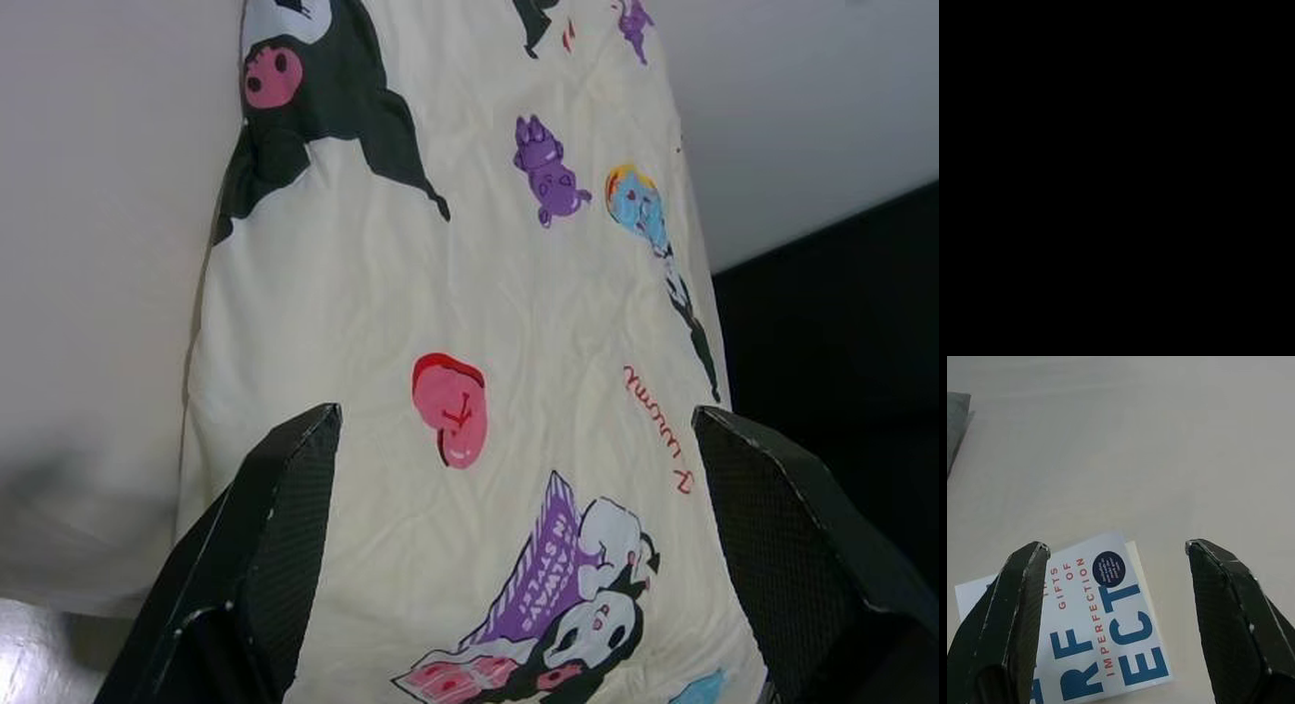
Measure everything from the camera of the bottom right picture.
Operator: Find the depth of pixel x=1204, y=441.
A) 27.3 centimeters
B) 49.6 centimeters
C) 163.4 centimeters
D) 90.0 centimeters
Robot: B
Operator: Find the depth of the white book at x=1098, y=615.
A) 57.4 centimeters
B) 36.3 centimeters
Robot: B
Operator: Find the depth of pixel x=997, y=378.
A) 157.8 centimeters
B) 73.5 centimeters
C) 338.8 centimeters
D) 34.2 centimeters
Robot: B
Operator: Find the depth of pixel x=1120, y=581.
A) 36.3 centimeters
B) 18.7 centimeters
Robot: A
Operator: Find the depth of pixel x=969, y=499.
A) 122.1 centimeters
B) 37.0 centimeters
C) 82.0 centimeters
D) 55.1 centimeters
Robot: D
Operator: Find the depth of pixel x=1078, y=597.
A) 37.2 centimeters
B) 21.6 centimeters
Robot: A
